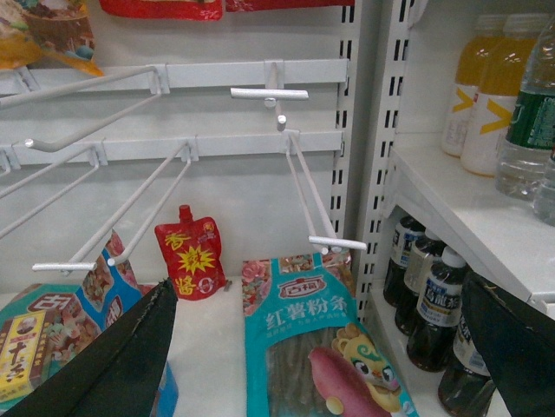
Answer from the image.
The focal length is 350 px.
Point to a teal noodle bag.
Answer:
column 312, row 348
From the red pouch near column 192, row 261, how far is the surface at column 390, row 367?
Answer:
33.3 cm
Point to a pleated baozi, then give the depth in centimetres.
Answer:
not in the image
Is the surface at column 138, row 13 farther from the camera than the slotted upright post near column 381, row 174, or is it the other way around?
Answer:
the slotted upright post near column 381, row 174
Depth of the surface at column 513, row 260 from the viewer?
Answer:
29.4 cm
